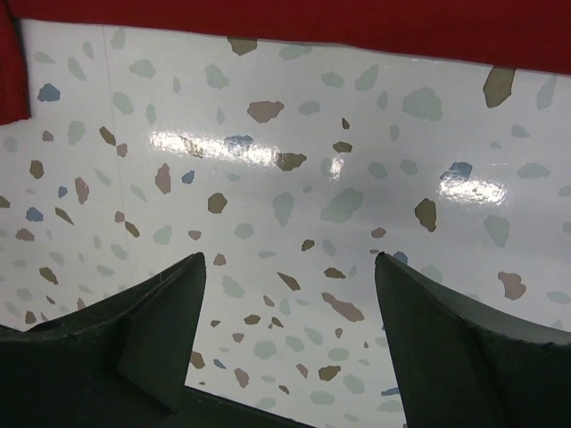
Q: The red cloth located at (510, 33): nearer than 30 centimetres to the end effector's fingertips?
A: Yep
